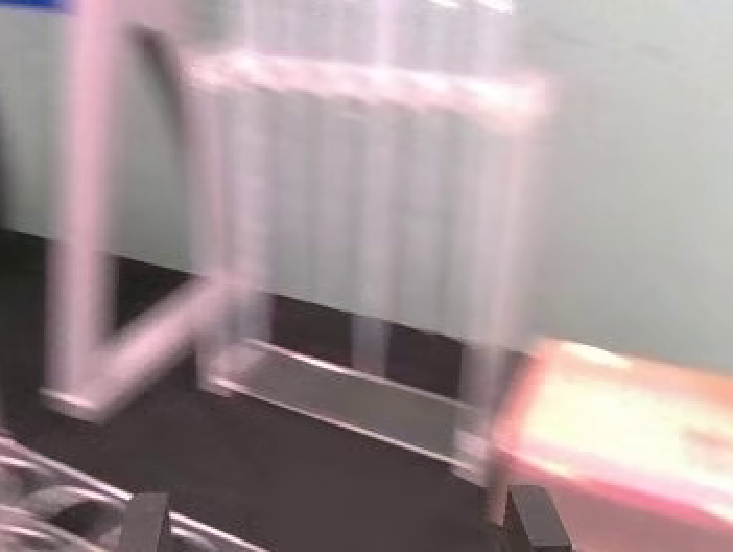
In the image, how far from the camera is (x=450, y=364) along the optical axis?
49.6 cm

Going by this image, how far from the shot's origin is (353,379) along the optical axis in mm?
463

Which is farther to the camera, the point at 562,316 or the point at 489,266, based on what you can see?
the point at 562,316

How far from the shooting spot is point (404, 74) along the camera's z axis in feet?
1.177

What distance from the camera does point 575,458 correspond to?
0.343 m

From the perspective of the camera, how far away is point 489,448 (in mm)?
414

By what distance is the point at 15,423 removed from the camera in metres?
0.430

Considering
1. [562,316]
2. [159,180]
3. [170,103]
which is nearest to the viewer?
[170,103]

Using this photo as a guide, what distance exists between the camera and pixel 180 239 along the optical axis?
3.140 feet

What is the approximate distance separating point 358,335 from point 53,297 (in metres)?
0.215

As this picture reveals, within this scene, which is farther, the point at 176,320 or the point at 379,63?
the point at 176,320

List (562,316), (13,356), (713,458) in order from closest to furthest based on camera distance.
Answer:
1. (713,458)
2. (13,356)
3. (562,316)

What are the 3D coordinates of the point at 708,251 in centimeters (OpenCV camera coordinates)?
(28.9, -2.1, 73.4)

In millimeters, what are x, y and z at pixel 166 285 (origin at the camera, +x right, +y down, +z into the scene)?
(-142, 7, 572)

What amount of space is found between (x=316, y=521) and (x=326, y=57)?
8.28 inches

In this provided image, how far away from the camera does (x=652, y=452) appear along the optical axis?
34.1cm

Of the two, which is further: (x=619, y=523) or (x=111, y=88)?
(x=111, y=88)

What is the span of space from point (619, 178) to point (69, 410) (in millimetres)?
508

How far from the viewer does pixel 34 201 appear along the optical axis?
1027 mm

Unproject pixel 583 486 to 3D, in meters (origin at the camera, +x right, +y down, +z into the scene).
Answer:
(0.087, 0.085, 0.346)

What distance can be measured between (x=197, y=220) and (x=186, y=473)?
0.572 m

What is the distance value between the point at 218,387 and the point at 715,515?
0.818ft

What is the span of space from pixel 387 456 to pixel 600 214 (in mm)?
421
